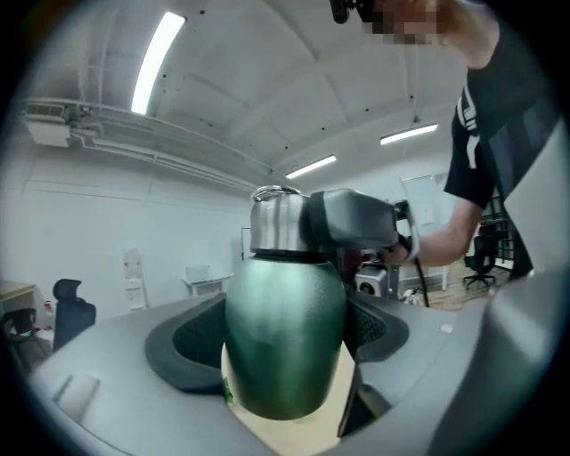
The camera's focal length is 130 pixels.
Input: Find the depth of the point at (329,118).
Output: About 2342 mm.
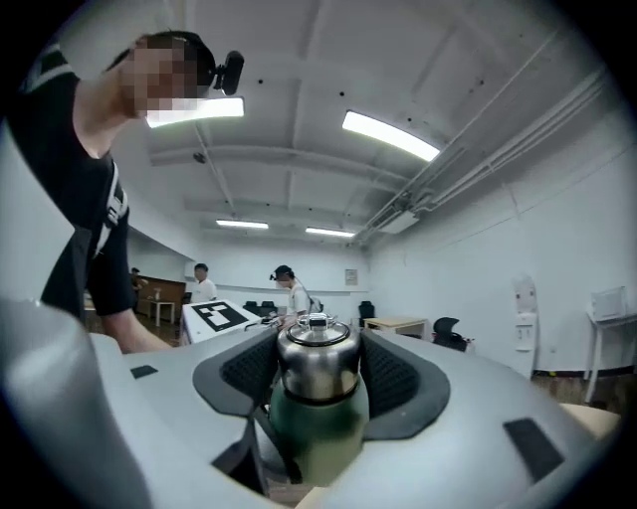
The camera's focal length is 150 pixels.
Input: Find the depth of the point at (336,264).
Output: About 4816 mm.
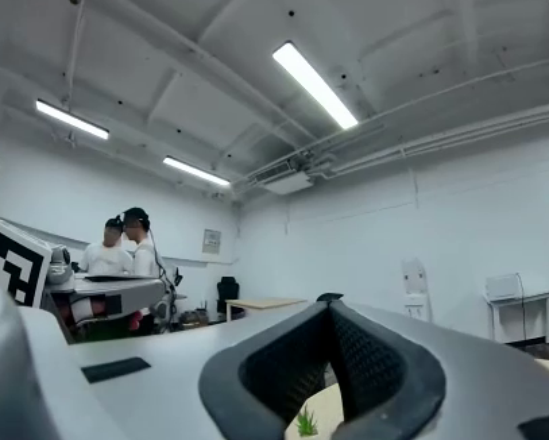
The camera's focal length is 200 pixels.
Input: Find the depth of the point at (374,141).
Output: About 2899 mm.
